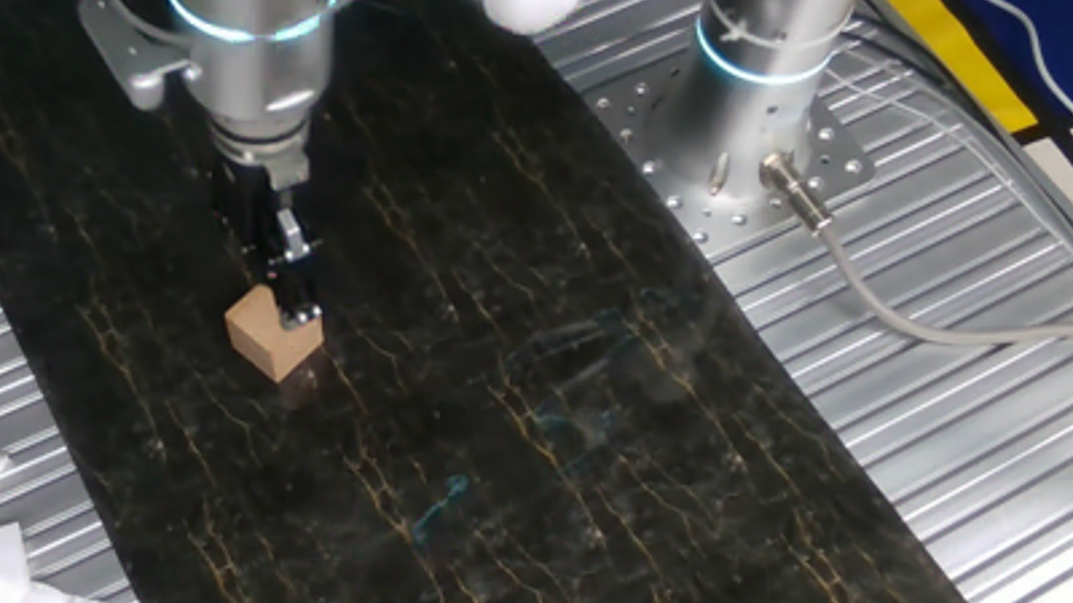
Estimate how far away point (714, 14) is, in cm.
106.3
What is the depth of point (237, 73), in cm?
74.6
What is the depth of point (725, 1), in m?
1.040
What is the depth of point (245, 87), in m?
0.755
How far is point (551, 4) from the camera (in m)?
0.700
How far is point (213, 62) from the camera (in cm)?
74.4
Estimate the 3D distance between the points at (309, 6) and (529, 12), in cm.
13.0
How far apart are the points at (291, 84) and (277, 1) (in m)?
0.069
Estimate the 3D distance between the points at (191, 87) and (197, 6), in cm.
7.7
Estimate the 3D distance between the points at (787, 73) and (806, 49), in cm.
3.0
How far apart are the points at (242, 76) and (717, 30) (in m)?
0.494
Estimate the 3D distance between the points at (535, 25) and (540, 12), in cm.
1.2
